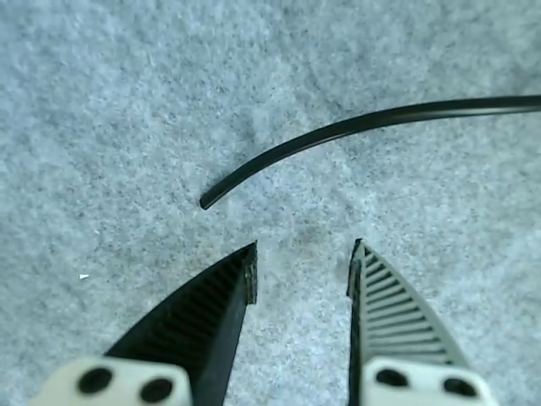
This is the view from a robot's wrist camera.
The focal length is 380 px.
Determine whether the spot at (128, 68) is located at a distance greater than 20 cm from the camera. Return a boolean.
False
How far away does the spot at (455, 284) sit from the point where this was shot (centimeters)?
14.6 cm.
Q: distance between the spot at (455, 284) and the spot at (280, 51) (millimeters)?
107 mm.
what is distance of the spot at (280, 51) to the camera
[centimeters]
11.4 cm.
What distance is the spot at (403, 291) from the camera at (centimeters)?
10.4 cm.
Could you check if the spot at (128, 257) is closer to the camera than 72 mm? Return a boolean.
False
